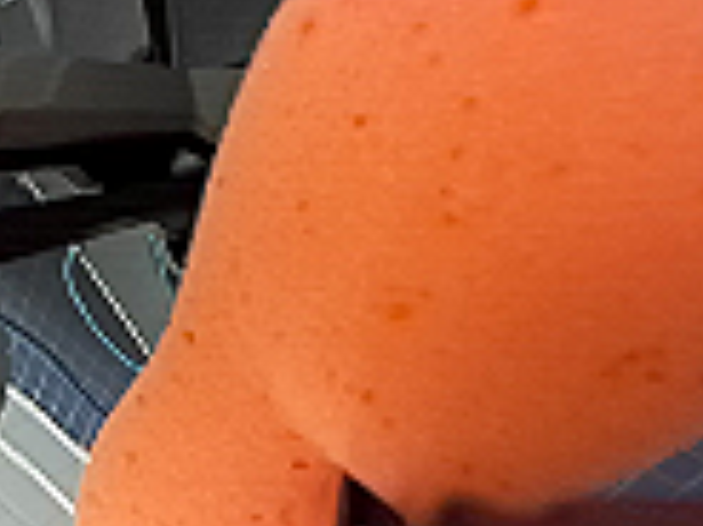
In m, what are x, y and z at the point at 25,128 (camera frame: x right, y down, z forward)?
(-0.127, -0.053, 0.183)

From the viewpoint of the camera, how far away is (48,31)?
0.50 metres

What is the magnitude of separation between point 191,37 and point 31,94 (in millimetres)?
339

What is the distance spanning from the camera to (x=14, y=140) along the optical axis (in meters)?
0.18

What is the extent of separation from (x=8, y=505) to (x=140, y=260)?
81.8cm

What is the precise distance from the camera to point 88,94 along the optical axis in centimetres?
20.4

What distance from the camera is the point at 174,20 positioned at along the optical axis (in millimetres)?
479

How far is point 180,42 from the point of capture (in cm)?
48.1

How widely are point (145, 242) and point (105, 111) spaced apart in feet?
0.99

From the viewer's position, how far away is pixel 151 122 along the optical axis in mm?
244

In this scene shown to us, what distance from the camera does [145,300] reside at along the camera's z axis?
50.9 centimetres

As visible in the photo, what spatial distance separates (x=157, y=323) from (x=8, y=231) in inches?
14.12

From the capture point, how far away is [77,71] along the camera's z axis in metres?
0.20

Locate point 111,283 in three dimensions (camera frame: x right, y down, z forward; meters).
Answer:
(-0.263, 0.022, 0.523)

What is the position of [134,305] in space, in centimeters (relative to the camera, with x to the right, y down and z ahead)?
(-23.4, 4.6, 51.7)

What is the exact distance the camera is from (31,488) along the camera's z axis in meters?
0.97
